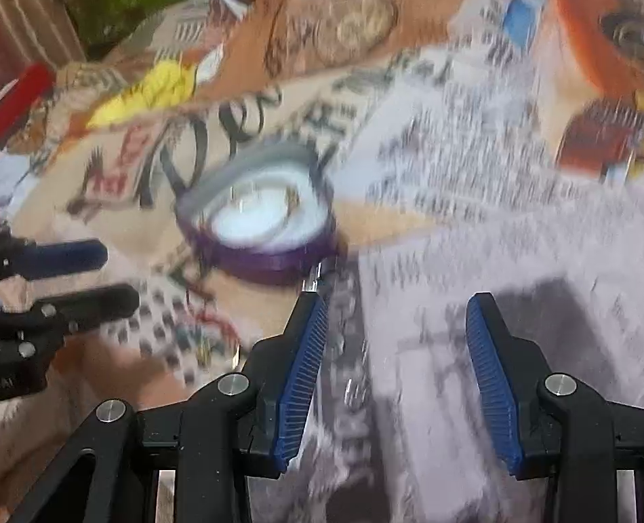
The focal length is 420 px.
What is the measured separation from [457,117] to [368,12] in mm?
342

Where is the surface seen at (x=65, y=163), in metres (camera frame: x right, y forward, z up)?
(-0.295, 0.401, 0.096)

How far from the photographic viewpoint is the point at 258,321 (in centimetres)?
22.6

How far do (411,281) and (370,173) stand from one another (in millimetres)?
93

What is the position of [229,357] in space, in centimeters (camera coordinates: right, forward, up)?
(-4.8, 20.9, -5.0)

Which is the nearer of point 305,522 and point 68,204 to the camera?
point 305,522

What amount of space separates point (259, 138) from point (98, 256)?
19.6cm

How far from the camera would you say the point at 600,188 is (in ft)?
0.74

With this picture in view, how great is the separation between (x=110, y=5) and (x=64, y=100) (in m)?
0.73

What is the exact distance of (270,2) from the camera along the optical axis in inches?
22.96

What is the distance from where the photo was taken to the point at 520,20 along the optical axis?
445 millimetres

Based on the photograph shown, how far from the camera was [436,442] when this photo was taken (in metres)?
0.16

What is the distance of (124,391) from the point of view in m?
0.20

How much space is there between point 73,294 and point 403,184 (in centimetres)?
20.6

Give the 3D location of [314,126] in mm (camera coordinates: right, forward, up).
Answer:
(-7, 313, 104)

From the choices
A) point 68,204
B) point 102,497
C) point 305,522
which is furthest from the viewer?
point 68,204

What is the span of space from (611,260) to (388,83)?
234 millimetres

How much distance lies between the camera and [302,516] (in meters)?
0.14

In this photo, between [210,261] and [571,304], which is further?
[210,261]

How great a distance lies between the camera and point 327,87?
34.6cm

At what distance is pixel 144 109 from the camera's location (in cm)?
57.5

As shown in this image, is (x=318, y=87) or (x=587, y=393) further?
(x=318, y=87)

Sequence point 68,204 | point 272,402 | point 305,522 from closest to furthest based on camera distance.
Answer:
1. point 272,402
2. point 305,522
3. point 68,204
